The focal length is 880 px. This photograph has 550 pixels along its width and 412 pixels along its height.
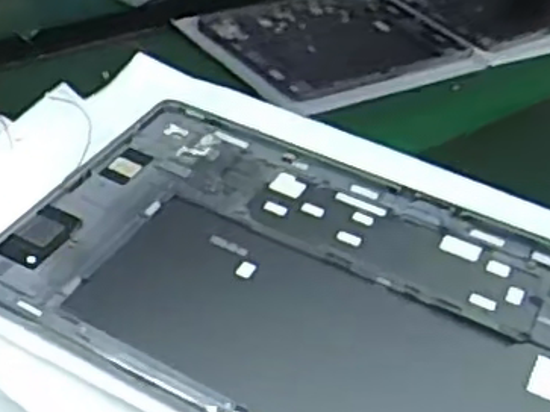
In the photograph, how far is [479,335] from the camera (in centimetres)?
36.4

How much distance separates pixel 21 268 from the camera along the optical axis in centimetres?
34.0

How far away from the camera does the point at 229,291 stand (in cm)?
35.8

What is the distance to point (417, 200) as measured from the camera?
1.378ft

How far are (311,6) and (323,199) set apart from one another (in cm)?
69.4

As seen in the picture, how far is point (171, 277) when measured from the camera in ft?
1.17

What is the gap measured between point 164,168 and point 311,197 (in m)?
0.07

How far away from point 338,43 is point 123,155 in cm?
62.2

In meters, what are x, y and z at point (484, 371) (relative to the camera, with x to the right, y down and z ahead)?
(0.076, 0.063, 0.352)

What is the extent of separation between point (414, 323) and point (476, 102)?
0.67 meters

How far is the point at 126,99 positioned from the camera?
17.65 inches

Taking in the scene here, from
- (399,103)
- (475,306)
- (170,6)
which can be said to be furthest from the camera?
(170,6)

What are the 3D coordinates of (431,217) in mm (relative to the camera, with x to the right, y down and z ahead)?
(66, 6, 414)

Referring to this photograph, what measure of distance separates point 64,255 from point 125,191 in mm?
54

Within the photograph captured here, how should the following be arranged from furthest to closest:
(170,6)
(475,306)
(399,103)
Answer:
(170,6) → (399,103) → (475,306)

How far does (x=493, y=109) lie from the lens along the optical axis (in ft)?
3.30

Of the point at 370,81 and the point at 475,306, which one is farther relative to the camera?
the point at 370,81

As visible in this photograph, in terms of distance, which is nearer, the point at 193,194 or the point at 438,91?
the point at 193,194

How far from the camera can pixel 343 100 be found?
91.0cm

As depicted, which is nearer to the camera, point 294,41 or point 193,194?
point 193,194

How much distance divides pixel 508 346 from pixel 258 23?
0.70 m

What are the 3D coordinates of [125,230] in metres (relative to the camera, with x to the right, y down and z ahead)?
(-0.064, 0.010, 0.371)

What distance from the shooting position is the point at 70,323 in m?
0.32
